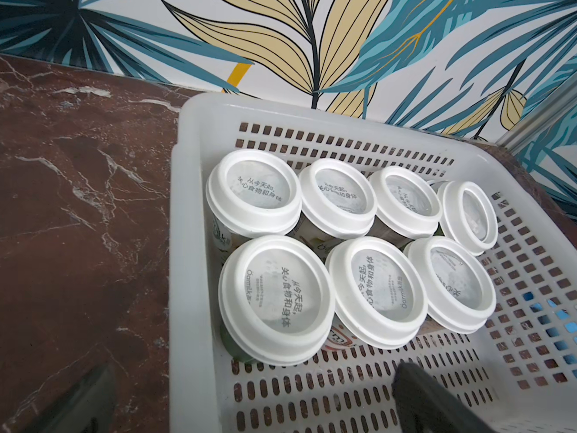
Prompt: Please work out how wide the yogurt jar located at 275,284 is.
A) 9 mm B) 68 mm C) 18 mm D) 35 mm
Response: B

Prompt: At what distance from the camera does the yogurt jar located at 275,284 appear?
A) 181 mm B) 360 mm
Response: A

